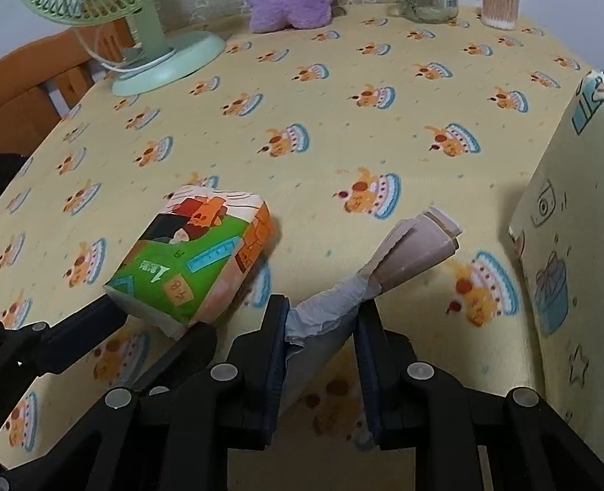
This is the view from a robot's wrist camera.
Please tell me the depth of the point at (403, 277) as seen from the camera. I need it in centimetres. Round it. 11
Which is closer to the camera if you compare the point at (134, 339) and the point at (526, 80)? point at (134, 339)
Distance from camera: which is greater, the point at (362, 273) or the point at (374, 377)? point at (362, 273)
